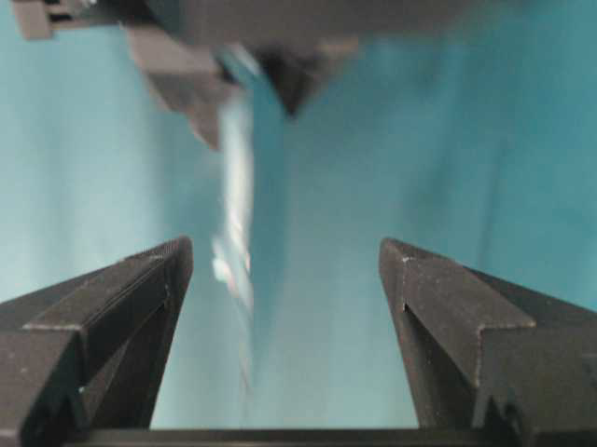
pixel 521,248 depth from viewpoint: 15.0 inches
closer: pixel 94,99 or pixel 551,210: Pixel 94,99
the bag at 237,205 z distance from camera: 13.4 inches
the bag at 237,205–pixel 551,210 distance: 7.7 inches
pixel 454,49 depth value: 12.7 inches
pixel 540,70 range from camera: 13.3 inches
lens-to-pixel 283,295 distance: 14.6 inches
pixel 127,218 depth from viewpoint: 13.0 inches
